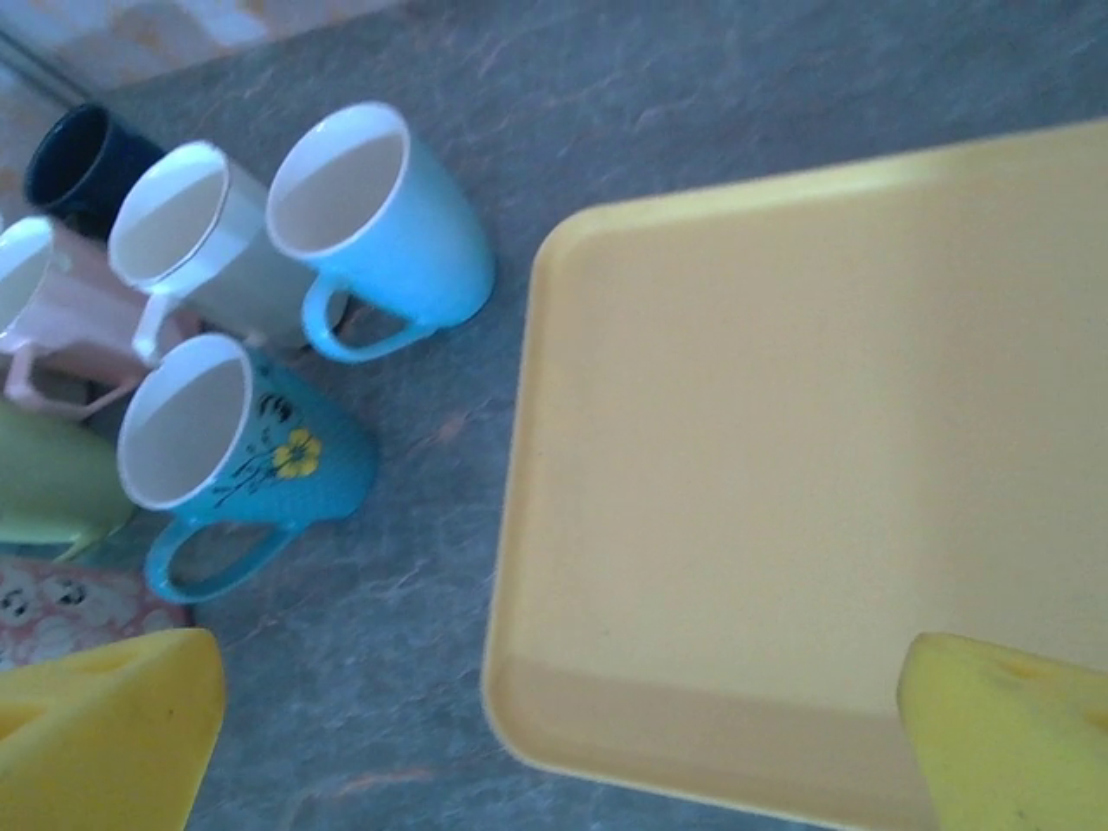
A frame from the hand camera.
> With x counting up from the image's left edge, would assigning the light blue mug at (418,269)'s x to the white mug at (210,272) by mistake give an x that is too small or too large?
too large
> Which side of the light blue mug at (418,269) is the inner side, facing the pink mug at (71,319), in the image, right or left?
left
